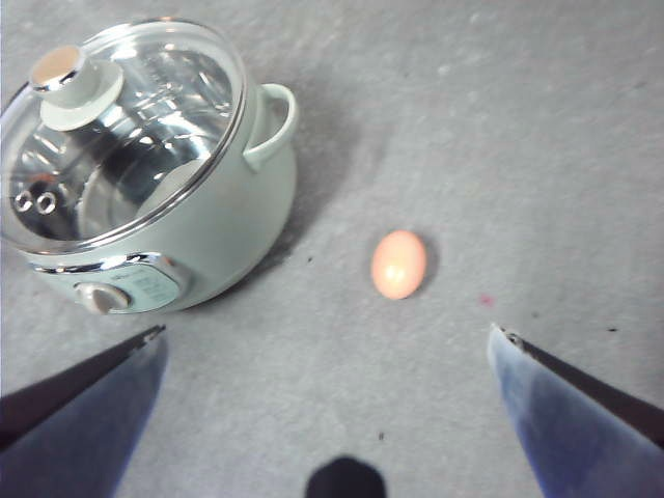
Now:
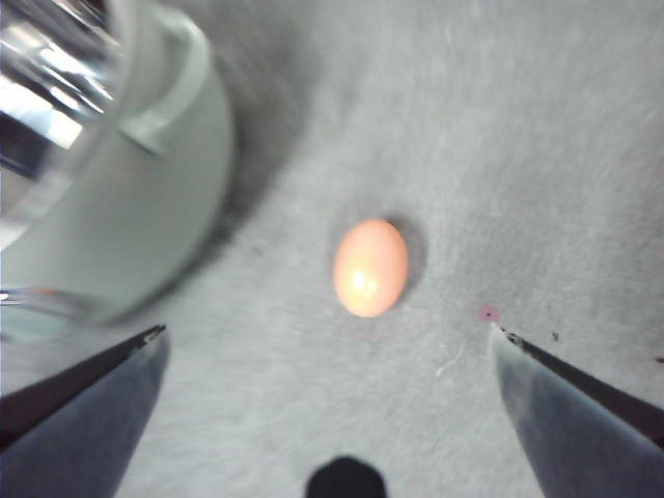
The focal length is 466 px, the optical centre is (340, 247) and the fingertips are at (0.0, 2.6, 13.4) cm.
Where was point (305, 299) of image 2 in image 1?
[347, 292]
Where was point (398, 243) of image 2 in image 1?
[419, 248]
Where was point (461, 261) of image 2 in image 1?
[465, 265]
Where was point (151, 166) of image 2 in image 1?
[251, 182]
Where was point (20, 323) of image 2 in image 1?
[144, 284]
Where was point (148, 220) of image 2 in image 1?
[243, 221]
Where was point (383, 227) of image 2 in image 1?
[408, 236]
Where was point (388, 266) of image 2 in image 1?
[412, 261]
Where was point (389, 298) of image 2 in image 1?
[413, 284]
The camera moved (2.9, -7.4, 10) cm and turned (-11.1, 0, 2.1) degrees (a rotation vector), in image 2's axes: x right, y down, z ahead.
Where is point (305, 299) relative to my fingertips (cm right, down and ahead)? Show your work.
Match in image 1: (347, 292)
Lens distortion: small
Corrected for the turn = (347, 292) rotated by (11.1, 0, -2.1) degrees = (347, 201)
Shift in y = 201 − 299 = -98 px
Pixels from centre = 201 − 247 = -46 px
Depth = (focal length × move down − pixels from centre × move ahead) ÷ shift = (466 × (-7.4) − (-46) × 10) ÷ (-98) = (-3448.4 − (-460)) ÷ (-98) = -2988.4 ÷ (-98) = 30.5 cm
Right of the camera = (x − centre x) × depth ÷ focal length = (305 − 340) × 30.5 ÷ 466 = -2.3 cm
Down from the camera = (y − centre y) × depth ÷ focal length = (299 − 247) × 30.5 ÷ 466 = 3.4 cm
From the fingertips = (right, down, depth) − fingertips = (-2.3, 3.4, 30.5) − (0.0, 2.6, 13.4) = (-2.3, 0.8, 17.1) cm
If I closed now, would that point be between the fingertips? no
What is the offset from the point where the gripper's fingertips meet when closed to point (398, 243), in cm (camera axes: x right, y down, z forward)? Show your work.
Match in image 1: (419, 248)
Lens distortion: small
Corrected for the turn = (419, 248) rotated by (11.1, 0, -2.1) degrees = (419, 154)
Shift in y = 154 − 243 = -89 px
Pixels from centre = 154 − 247 = -93 px
Depth = (focal length × move down − pixels from centre × move ahead) ÷ shift = (466 × (-7.4) − (-93) × 10) ÷ (-89) = (-3448.4 − (-930)) ÷ (-89) = -2518.4 ÷ (-89) = 28.3 cm
Right of the camera = (x − centre x) × depth ÷ focal length = (398 − 340) × 28.3 ÷ 466 = 3.5 cm
Down from the camera = (y − centre y) × depth ÷ focal length = (243 − 247) × 28.3 ÷ 466 = -0.2 cm
From the fingertips = (right, down, depth) − fingertips = (3.5, -0.2, 28.3) − (0.0, 2.6, 13.4) = (3.5, -2.8, 14.9) cm
If I closed now, would that point be between the fingertips? no
